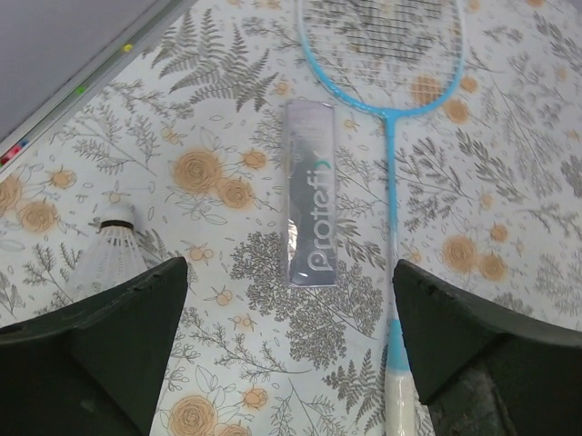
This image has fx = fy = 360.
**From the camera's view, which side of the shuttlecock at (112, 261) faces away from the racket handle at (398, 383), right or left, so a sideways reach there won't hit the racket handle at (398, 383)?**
left

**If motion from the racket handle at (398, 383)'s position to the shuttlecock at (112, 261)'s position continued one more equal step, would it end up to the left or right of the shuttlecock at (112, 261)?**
left

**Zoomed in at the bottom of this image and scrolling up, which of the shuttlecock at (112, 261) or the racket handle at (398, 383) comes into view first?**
the racket handle

